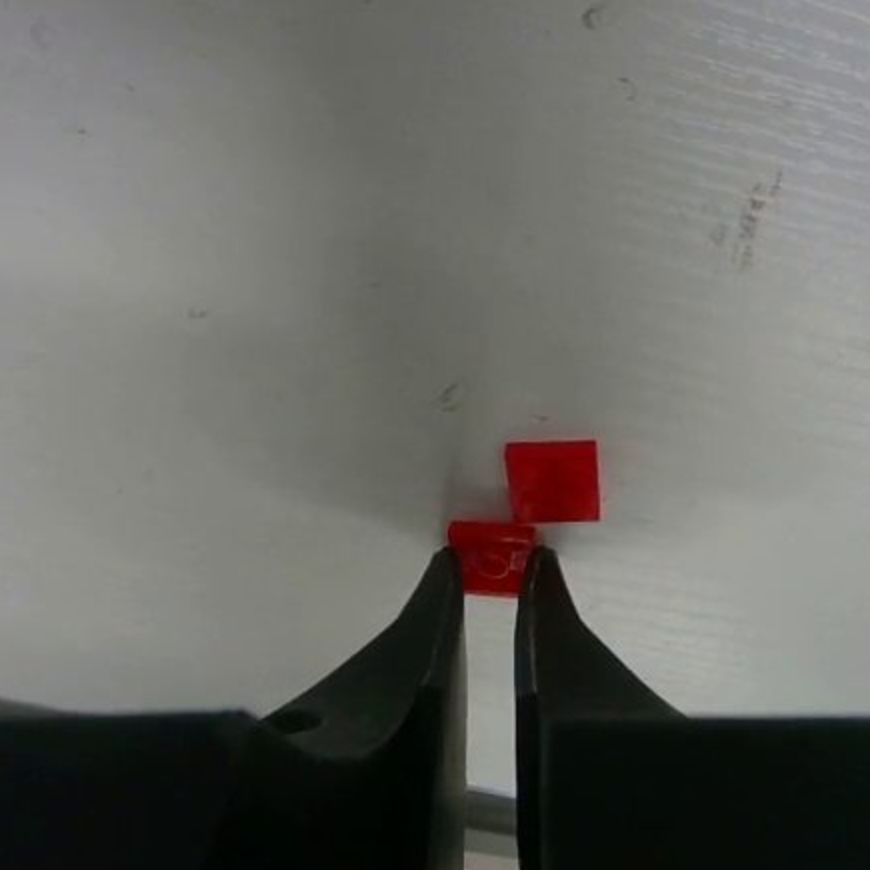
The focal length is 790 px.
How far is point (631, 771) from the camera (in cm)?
3.3
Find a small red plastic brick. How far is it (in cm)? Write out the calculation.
Pixel: (555, 487)
Edge pixels: (509, 483), (599, 480)
Size in pixels = sqrt((599 - 509)^2 + (483 - 480)^2) = 90 px
True size ≈ 1.6 cm
Depth = focal length * true size / size in pixels = 790 * 1.6 / 90 = 14.0 cm
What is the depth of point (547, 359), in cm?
12.6
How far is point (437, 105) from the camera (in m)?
0.104
